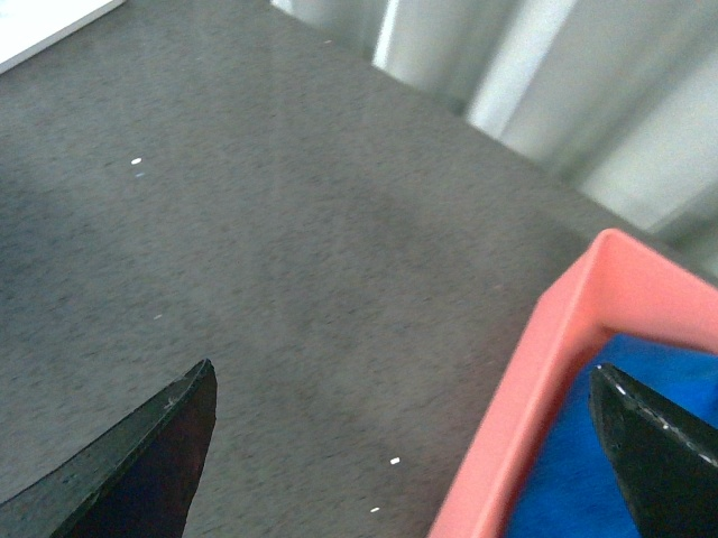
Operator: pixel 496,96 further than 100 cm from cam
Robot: no
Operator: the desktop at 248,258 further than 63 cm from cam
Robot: no
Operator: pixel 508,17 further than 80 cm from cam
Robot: no
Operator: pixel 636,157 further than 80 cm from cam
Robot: no
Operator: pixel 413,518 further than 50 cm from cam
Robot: no
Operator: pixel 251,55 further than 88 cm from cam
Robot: no
